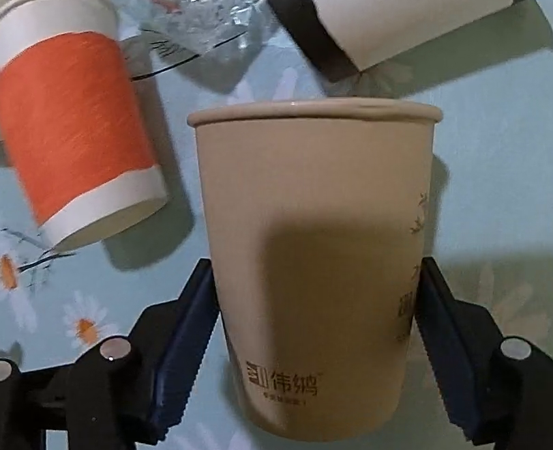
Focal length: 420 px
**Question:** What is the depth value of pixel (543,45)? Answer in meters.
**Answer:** 0.131 meters or so.

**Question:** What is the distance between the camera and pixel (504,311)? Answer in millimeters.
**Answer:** Its depth is about 143 millimeters.

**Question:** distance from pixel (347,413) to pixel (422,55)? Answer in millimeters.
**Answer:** It's about 131 millimeters.

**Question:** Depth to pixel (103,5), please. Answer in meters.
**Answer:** I'd estimate 0.147 meters.

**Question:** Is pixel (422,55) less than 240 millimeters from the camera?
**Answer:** yep

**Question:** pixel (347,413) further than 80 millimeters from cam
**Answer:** yep

